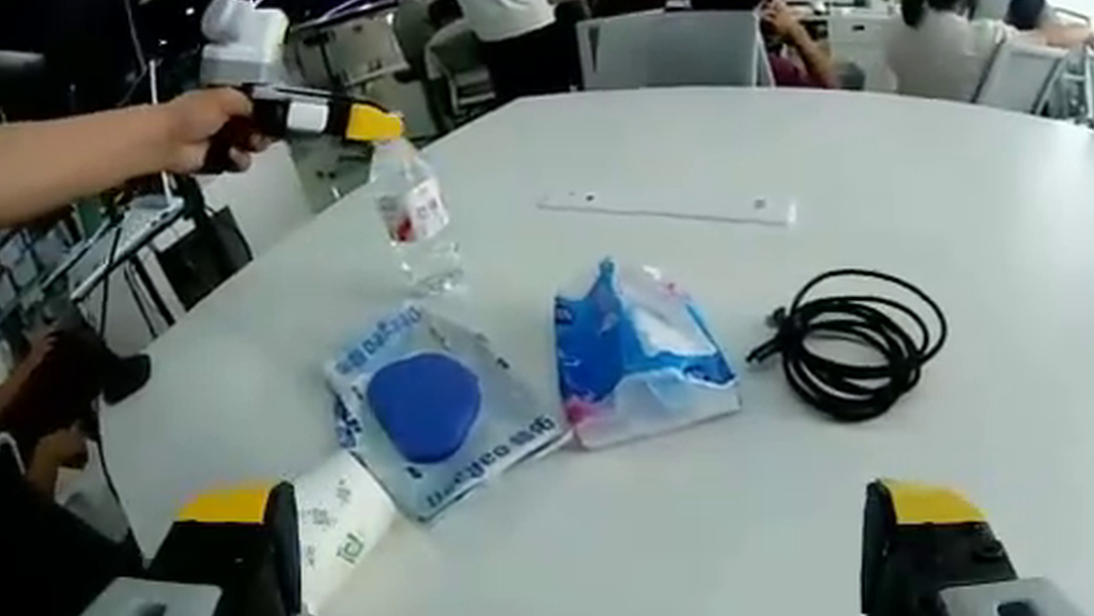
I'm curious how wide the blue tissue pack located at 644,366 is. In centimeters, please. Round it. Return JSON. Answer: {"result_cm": 10}
